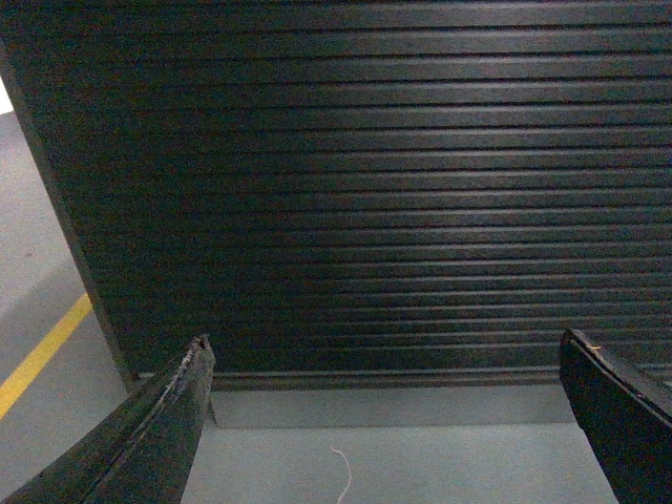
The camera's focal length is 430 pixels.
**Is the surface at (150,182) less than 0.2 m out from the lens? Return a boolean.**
False

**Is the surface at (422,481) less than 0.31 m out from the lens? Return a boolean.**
False

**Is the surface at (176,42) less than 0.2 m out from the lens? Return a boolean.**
False

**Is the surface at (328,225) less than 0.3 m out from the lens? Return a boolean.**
False

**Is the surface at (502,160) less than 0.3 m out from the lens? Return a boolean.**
False

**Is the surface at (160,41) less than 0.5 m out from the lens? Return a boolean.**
True

